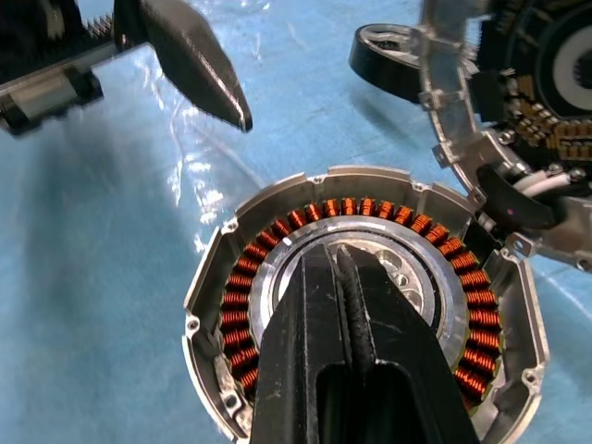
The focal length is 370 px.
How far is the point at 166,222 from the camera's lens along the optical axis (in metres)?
0.170

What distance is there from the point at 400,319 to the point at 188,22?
104 millimetres

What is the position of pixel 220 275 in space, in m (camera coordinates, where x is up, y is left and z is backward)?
(-0.016, 0.022, -0.113)

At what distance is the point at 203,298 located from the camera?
0.355 feet

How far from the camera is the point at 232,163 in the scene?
19.1cm

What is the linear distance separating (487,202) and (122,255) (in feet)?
0.471

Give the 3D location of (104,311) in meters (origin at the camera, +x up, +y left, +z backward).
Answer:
(-0.034, 0.074, -0.144)

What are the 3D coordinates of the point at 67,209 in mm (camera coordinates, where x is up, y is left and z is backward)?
(7, 113, -182)

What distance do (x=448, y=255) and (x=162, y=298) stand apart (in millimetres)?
106

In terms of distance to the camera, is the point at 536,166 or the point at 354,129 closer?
the point at 536,166

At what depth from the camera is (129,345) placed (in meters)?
0.133

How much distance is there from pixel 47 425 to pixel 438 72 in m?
0.167

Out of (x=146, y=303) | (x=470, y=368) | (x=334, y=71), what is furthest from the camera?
(x=334, y=71)

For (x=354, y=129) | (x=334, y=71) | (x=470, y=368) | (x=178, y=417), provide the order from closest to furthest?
1. (x=470, y=368)
2. (x=178, y=417)
3. (x=354, y=129)
4. (x=334, y=71)

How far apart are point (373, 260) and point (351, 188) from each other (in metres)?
0.050

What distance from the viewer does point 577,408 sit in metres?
0.109

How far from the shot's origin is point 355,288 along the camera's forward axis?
0.074 m

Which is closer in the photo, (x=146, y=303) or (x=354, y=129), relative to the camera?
(x=146, y=303)

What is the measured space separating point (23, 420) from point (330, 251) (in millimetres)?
117

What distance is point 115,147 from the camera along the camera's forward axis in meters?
0.211

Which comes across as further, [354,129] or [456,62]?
[354,129]

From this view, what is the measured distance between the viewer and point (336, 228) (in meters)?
0.117

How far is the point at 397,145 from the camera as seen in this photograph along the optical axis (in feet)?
0.616
